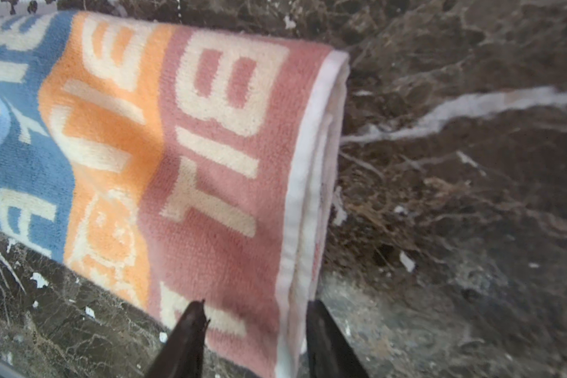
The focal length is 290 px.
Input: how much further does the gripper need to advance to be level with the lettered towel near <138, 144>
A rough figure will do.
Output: 2in
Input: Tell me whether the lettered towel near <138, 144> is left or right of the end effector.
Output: left
